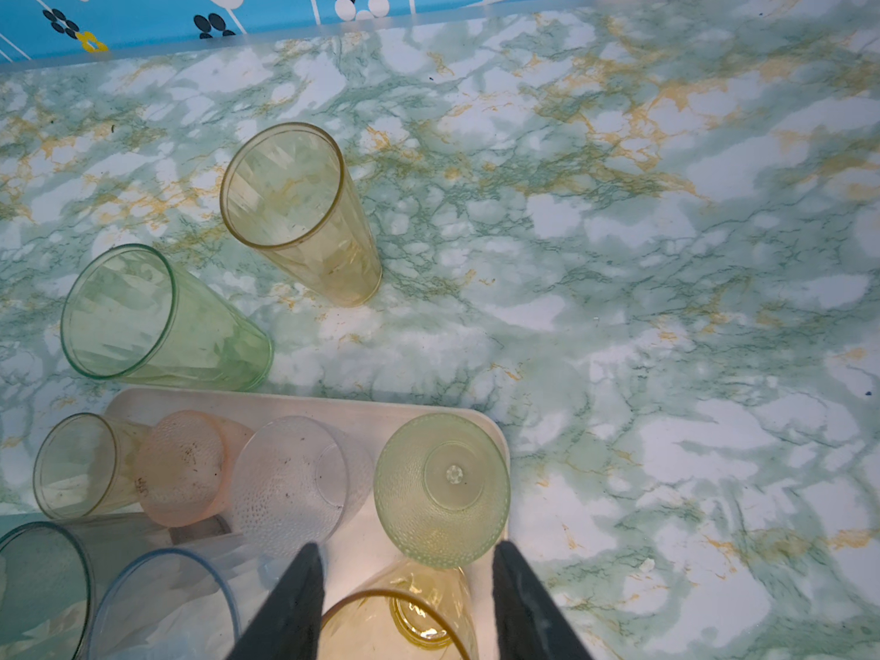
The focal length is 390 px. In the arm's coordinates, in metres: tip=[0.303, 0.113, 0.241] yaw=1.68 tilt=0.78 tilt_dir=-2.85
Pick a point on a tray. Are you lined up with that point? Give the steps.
Tray: pixel (384, 415)
Going straight down, the gripper lands at: (443, 507)
Error right in the picture ≈ -0.055 m
Error up in the picture ≈ 0.058 m
Picture right, in the arm's axes = (cos(yaw), sin(yaw)) = (cos(1.68), sin(1.68)) = (-0.109, 0.994)
Picture up, in the arm's axes = (-sin(yaw), cos(yaw)) = (-0.994, -0.109)
Move = error right × picture right + error up × picture up = -0.055 × (-0.109, 0.994) + 0.058 × (-0.994, -0.109) = (-0.052, -0.061) m
Goal = tip + move = (0.303, 0.113) + (-0.052, -0.061) = (0.251, 0.052) m
Length of the move = √((-0.052)² + (-0.061)²) = 0.080 m
Lined up (within 0.02 m)? 0.080 ≥ 0.02, so no
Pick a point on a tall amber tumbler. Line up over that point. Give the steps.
Tall amber tumbler: pixel (294, 191)
Going straight down, the gripper lands at: (443, 507)
Error right in the picture ≈ -0.102 m
Error up in the picture ≈ 0.200 m
Picture right, in the arm's axes = (cos(yaw), sin(yaw)) = (cos(1.68), sin(1.68)) = (-0.109, 0.994)
Picture up, in the arm's axes = (-sin(yaw), cos(yaw)) = (-0.994, -0.109)
Move = error right × picture right + error up × picture up = -0.102 × (-0.109, 0.994) + 0.200 × (-0.994, -0.109) = (-0.188, -0.123) m
Goal = tip + move = (0.303, 0.113) + (-0.188, -0.123) = (0.115, -0.010) m
Length of the move = √((-0.188)² + (-0.123)²) = 0.225 m
Lined up already (within 0.02 m)? 0.225 ≥ 0.02, so no
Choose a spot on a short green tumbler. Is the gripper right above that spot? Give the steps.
Short green tumbler: pixel (196, 352)
Going straight down, the gripper lands at: (443, 507)
Error right in the picture ≈ -0.163 m
Error up in the picture ≈ 0.089 m
Picture right, in the arm's axes = (cos(yaw), sin(yaw)) = (cos(1.68), sin(1.68)) = (-0.109, 0.994)
Picture up, in the arm's axes = (-sin(yaw), cos(yaw)) = (-0.994, -0.109)
Move = error right × picture right + error up × picture up = -0.163 × (-0.109, 0.994) + 0.089 × (-0.994, -0.109) = (-0.071, -0.172) m
Goal = tip + move = (0.303, 0.113) + (-0.071, -0.172) = (0.232, -0.059) m
Length of the move = √((-0.071)² + (-0.172)²) = 0.186 m
Lined up (within 0.02 m)? 0.186 ≥ 0.02, so no
